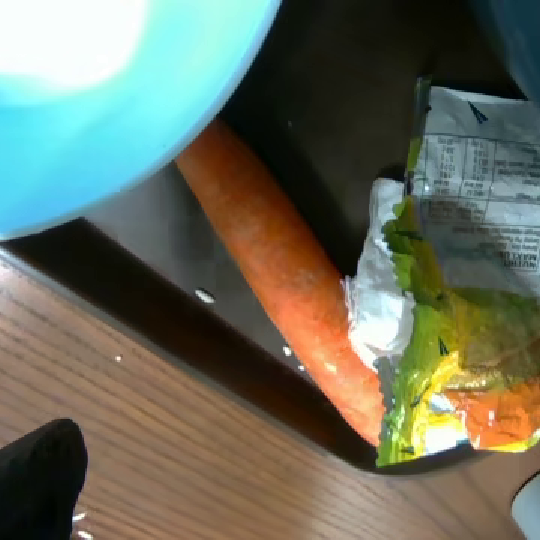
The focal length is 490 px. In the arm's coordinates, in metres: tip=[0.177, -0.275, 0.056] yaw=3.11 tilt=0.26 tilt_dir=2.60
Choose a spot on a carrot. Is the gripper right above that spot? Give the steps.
Carrot: at (290, 272)
Spot straight below the gripper: (276, 313)
Offset right in the image ≈ 0.005 m
Offset up in the image ≈ 0.012 m
Image right, in the arm's axes = (cos(yaw), sin(yaw)) = (cos(3.11), sin(3.11)) = (-1.000, 0.032)
Image up, in the arm's axes = (-sin(yaw), cos(yaw)) = (-0.032, -1.000)
Move = offset right · image right + offset up · image up = 0.005 · (-1.000, 0.032) + 0.012 · (-0.032, -1.000) = (-0.005, -0.012) m
New position = tip + move = (0.177, -0.275) + (-0.005, -0.012) = (0.172, -0.287) m
Distance to move = √((-0.005)² + (-0.012)²) = 0.013 m
Lined up (within 0.02 m)? 0.013 < 0.02, so yes
